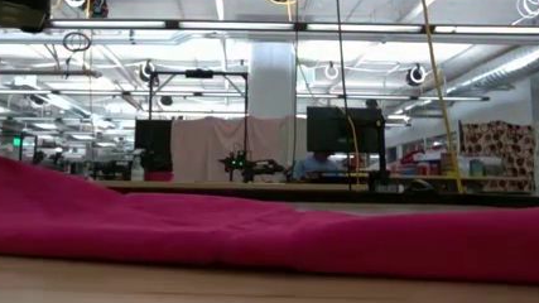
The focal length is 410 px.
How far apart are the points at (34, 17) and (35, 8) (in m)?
0.02
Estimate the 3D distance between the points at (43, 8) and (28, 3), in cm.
1.0
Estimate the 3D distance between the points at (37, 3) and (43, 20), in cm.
2.5
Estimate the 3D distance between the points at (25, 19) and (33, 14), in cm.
1.2
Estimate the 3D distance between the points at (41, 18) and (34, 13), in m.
0.01
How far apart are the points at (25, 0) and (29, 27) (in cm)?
4.4
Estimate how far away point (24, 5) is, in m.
0.29
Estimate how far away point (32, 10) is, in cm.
29.4
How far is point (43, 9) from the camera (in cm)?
28.7
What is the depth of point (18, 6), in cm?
28.7
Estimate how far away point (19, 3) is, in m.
0.28
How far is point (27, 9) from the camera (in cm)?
29.1
